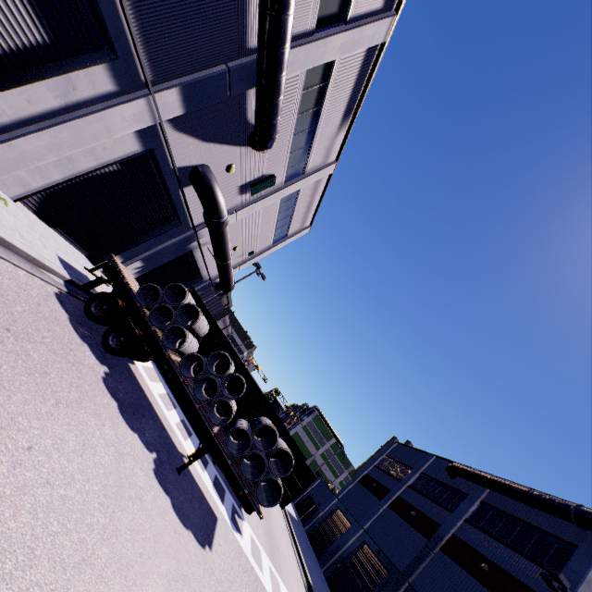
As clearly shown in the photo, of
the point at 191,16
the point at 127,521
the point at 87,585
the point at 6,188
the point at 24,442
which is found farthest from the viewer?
the point at 6,188

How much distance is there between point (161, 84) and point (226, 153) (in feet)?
13.4

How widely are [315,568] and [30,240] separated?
28.7 m

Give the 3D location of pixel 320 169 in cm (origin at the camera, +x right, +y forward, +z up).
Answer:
(154, 1861, 794)

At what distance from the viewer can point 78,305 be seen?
966 centimetres

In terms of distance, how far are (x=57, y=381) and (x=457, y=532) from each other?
26707 millimetres

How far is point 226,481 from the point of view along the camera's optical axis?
1416 centimetres

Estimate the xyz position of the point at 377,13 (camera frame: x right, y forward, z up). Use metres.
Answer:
(3.08, 11.15, 10.64)

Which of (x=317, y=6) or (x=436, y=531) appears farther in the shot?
(x=436, y=531)

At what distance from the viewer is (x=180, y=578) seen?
5.96 meters

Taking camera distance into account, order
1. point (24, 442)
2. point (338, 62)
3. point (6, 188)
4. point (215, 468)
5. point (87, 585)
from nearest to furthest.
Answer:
1. point (87, 585)
2. point (24, 442)
3. point (6, 188)
4. point (338, 62)
5. point (215, 468)

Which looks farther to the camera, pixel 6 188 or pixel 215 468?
pixel 215 468

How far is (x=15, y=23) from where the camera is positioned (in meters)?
6.14

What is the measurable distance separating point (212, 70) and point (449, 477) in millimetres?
33122

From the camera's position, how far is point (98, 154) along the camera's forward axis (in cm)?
930

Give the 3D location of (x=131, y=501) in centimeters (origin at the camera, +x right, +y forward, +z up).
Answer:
(-331, 596, -414)

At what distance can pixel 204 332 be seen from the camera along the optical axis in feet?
39.2

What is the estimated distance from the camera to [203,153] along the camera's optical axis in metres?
11.8

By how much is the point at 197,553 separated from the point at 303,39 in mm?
15634

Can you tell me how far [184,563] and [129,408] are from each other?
4126 millimetres

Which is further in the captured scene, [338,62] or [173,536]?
[338,62]

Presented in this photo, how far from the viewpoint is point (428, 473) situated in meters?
28.7

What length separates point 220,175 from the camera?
1361 centimetres
